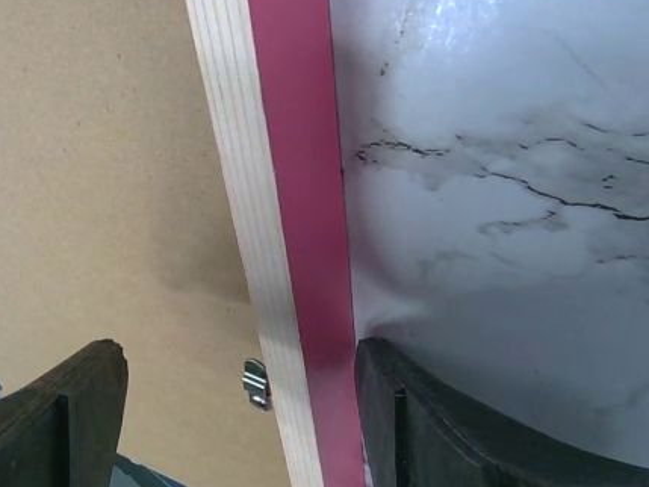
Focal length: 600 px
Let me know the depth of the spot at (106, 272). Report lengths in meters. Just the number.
0.181

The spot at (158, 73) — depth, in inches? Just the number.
4.8

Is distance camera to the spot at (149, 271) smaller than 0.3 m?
yes

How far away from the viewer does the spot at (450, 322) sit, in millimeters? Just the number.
130

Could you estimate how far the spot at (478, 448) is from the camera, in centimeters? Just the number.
7.9

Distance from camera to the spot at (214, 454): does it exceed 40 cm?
no

